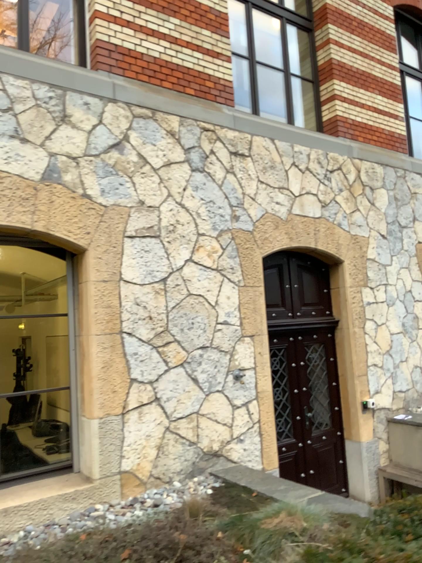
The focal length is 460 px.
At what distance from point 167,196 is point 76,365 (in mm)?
1707

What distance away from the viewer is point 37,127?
3660 mm

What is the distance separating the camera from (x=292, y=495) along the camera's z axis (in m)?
3.36

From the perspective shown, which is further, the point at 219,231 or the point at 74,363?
the point at 219,231

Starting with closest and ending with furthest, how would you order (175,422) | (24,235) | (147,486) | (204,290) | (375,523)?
(375,523)
(24,235)
(147,486)
(175,422)
(204,290)

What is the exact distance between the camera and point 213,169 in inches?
184

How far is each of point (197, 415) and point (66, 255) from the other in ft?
6.04

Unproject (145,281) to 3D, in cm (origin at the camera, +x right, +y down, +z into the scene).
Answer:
(-57, 5, 408)

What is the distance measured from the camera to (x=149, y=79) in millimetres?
4508

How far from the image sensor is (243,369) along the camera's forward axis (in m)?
4.58

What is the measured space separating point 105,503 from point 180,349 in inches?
53.6

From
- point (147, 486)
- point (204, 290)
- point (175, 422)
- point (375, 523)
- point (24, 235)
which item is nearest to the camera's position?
point (375, 523)

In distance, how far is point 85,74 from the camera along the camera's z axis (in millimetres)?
4066

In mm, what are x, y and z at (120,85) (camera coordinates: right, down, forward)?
(-804, -1709, 4176)

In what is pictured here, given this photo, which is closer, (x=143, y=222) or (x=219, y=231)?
(x=143, y=222)

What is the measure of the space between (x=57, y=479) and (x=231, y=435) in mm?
1602

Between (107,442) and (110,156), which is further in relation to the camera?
(110,156)

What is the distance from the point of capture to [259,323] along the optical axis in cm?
477

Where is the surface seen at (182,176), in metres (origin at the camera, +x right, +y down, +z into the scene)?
(-0.26, -0.95, 4.43)

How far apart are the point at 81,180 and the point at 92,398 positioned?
70.4 inches

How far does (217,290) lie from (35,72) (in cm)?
243

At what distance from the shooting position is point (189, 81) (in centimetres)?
476

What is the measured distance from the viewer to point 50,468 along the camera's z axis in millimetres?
3725
